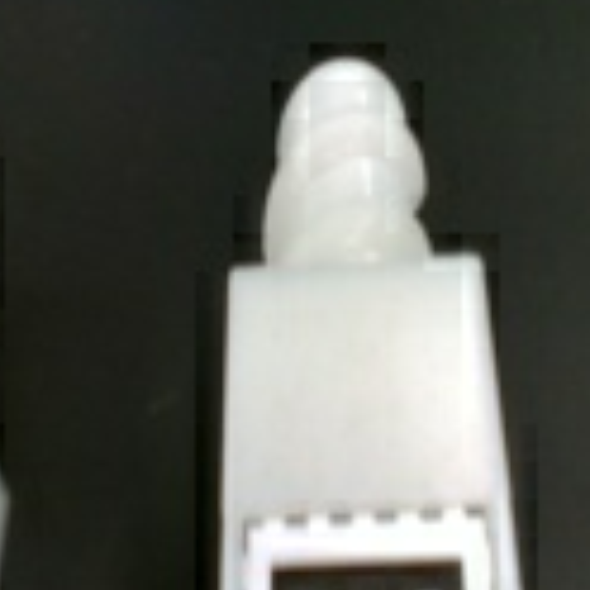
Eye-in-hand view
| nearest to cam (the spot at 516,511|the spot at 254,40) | spot at 516,511 |
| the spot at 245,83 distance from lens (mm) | 147 |
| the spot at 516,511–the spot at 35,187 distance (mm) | 91 |
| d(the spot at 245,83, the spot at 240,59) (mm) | 4 |
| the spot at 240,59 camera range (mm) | 150 |
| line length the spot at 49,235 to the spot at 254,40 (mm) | 45 |
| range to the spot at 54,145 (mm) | 144 |
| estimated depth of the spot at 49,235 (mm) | 137 |
